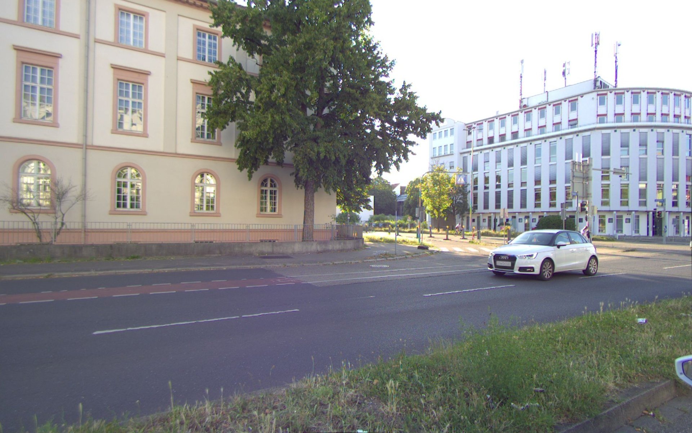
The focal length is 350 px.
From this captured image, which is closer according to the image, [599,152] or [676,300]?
[676,300]

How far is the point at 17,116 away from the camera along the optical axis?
613 inches

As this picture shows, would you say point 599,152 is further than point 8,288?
Yes

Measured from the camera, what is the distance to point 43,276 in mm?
9912

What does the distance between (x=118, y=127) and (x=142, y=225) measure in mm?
4765

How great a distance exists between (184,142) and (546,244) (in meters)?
17.3

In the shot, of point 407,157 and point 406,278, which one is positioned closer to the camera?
point 406,278

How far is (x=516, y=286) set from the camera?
851 cm

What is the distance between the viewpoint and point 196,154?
18983mm

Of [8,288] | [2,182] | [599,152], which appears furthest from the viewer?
[599,152]

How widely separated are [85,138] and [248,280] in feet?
43.2

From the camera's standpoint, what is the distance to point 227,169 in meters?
19.8

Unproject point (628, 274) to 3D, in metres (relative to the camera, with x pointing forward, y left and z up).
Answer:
(10.77, -8.49, -1.62)

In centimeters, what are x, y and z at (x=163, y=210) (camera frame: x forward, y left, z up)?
(1822, 951, 42)

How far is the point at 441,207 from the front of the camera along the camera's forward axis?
217ft

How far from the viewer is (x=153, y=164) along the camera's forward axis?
17991mm

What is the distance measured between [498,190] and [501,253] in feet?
194

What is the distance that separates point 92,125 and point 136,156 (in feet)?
7.18

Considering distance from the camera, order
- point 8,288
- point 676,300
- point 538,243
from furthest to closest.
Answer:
point 538,243 → point 8,288 → point 676,300

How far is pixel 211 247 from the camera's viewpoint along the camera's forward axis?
1543 centimetres

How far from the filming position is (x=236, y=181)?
2001 centimetres

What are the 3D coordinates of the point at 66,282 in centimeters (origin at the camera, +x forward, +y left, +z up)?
(893, 710, -154)

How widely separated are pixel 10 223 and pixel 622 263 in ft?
84.0
